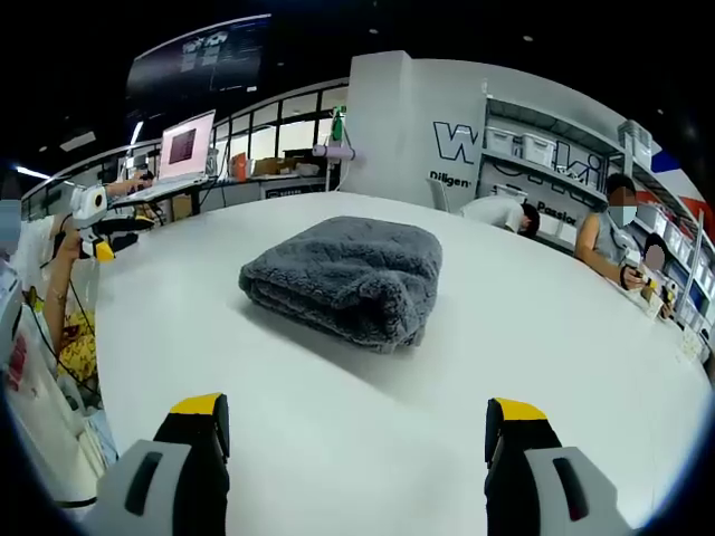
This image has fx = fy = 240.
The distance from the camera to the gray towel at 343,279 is 8 inches.
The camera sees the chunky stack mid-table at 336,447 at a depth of 5 inches.
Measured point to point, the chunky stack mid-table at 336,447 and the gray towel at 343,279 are 5 inches apart.
